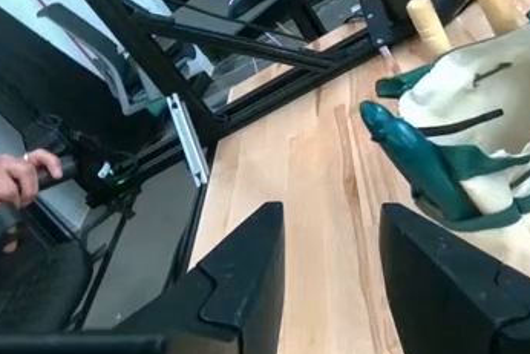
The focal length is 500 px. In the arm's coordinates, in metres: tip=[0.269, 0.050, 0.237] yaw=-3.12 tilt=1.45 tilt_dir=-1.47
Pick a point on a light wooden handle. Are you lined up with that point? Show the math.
Light wooden handle: at (503, 14)
Spot straight below the gripper: below the picture
Error right in the picture ≈ 0.105 m
Error up in the picture ≈ 0.285 m
Picture right, in the arm's axes = (cos(yaw), sin(yaw)) = (cos(-3.12), sin(-3.12)) = (-1.000, -0.022)
Picture up, in the arm's axes = (-sin(yaw), cos(yaw)) = (0.022, -1.000)
Move = error right × picture right + error up × picture up = 0.105 × (-1.000, -0.022) + 0.285 × (0.022, -1.000) = (-0.099, -0.287) m
Target = tip + move = (0.269, 0.050) + (-0.099, -0.287) = (0.170, -0.237) m
Length of the move = √((-0.099)² + (-0.287)²) = 0.304 m
Lined up (within 0.02 m)? 0.304 ≥ 0.02, so no
